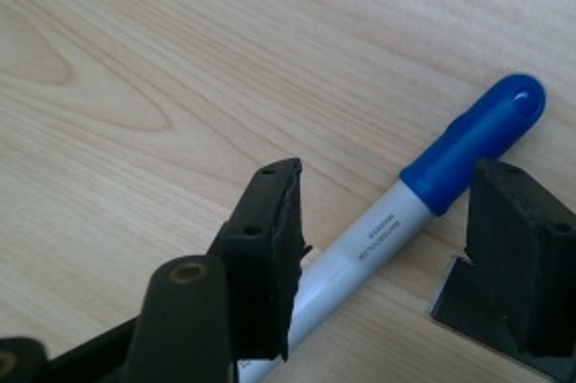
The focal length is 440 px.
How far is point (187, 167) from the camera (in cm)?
14.3
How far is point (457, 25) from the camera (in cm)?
13.8
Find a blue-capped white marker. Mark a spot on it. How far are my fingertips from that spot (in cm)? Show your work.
Where the fingertips would meet: pixel (382, 185), depth: about 11.2 cm
Blue-capped white marker: pixel (445, 177), depth: about 12.7 cm
Forward = object depth - fingertip depth = 12.7 - 11.2 = 1.5 cm
Right of the fingertips: about 1.9 cm
Down from the fingertips: about -0.2 cm
Total distance = sqrt(forward^2 + right^2 + down^2) = sqrt(1.5^2 + 1.9^2 + (-0.2)^2) = 2.4 cm
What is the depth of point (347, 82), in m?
0.140
